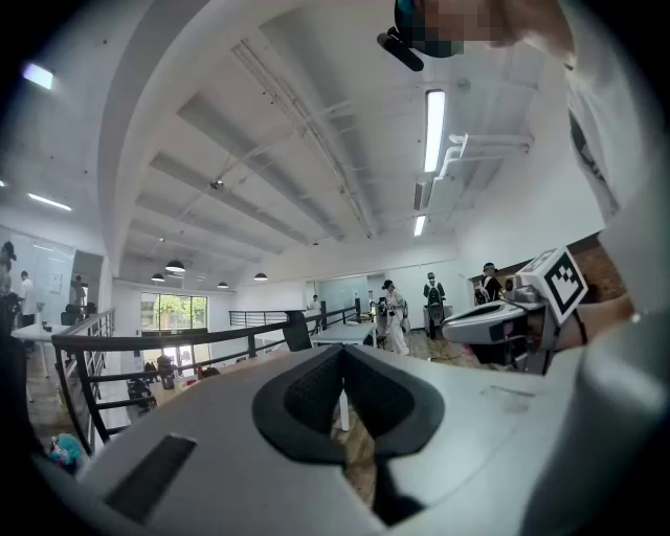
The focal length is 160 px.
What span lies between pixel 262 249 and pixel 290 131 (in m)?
5.04

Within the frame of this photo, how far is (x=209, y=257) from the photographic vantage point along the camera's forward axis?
5.85 meters

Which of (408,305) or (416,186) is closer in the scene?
(416,186)

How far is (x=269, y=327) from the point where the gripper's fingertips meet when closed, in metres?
1.88

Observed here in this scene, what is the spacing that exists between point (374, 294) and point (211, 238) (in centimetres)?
628.5

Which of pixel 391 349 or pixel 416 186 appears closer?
pixel 416 186

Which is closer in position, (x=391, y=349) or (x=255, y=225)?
(x=391, y=349)

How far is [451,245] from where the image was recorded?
15.376 feet

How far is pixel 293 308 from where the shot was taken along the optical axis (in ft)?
20.16

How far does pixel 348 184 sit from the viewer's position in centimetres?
295.6

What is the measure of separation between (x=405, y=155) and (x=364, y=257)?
3835 millimetres

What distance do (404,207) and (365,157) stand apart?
6.833ft

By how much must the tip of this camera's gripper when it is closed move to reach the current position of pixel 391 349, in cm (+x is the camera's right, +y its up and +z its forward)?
(134.4, -202.9, 345.3)

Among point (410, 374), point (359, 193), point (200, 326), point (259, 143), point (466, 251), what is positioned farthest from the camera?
point (200, 326)

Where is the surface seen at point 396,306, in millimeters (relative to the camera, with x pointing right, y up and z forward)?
(1441, -983, 3634)

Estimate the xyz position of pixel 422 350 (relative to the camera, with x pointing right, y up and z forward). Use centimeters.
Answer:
(205.2, -202.8, 325.8)

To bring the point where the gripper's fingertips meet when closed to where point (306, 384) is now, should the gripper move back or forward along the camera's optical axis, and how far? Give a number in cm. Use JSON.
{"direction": "back", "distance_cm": 4.6}

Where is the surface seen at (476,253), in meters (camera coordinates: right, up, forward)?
(3.865, 0.327, 3.523)

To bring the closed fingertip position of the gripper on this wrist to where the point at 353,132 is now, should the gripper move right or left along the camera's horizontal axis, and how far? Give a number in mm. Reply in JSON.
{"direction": "right", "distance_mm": 244}

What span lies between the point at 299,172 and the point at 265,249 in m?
4.21

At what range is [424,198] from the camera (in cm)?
250.7

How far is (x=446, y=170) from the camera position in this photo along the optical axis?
1837mm

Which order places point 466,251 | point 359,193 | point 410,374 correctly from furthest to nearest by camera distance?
point 466,251
point 359,193
point 410,374

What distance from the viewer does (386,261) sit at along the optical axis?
18.002ft

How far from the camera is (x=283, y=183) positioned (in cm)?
309.7

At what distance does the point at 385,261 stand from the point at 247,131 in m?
5.21

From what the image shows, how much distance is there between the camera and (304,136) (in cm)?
186.7
